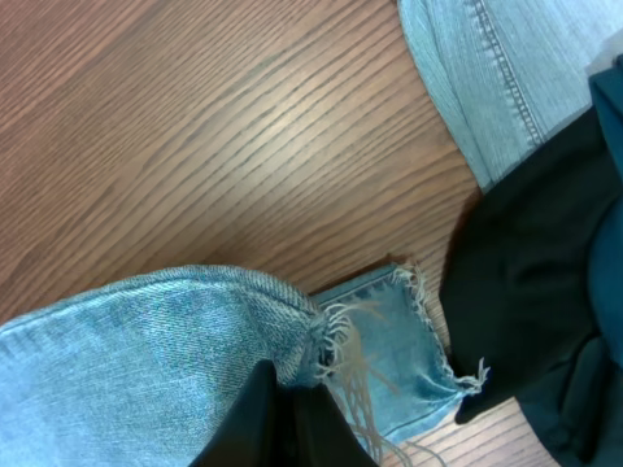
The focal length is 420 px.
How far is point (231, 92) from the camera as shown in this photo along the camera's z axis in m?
0.319

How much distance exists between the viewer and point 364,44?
0.303 metres

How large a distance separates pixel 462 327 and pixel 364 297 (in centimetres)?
7.8

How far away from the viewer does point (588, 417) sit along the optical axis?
1.038 ft

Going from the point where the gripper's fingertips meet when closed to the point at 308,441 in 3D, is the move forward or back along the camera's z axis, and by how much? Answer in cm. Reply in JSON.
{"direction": "back", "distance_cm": 3.5}

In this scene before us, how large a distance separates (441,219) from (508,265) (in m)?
0.055

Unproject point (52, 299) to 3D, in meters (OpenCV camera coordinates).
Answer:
(-0.237, 0.060, 0.369)

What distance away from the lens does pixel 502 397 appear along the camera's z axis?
31.5 cm

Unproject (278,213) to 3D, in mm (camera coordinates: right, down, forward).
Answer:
(-27, -16, 333)

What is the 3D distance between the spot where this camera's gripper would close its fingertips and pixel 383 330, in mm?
253

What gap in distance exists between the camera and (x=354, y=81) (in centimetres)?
30.9

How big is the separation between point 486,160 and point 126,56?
28.4 cm

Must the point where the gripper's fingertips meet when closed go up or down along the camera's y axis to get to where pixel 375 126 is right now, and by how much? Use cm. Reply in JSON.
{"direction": "up", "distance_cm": 11.3}

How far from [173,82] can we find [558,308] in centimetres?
32.7

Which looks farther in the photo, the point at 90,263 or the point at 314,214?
the point at 90,263

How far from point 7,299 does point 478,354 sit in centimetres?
41.6

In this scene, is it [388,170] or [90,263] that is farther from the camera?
[90,263]

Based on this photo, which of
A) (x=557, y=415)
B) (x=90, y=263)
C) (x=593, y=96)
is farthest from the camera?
(x=90, y=263)

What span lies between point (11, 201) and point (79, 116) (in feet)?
0.342

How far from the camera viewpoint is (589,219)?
282mm

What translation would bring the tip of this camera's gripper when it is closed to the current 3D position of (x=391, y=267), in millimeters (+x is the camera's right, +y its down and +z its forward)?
(67, -8, 236)

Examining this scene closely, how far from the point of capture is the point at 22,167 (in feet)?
1.140

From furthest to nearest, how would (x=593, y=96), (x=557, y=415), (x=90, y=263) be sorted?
(x=90, y=263)
(x=557, y=415)
(x=593, y=96)

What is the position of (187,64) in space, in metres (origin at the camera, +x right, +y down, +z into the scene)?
(-0.096, -0.131, 0.318)

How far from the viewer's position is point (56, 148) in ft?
1.119

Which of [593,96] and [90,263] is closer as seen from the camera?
[593,96]

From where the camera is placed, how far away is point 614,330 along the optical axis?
10.68 inches
